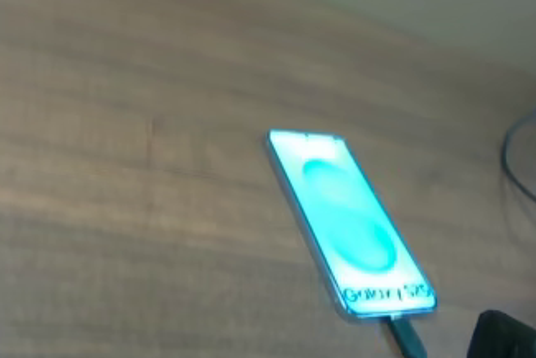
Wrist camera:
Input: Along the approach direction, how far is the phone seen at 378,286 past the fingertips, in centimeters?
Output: 17.1 cm
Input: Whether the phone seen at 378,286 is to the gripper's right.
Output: Yes
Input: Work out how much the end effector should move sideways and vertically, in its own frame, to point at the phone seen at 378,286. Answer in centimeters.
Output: 9.3 cm to the right, then 13.3 cm down
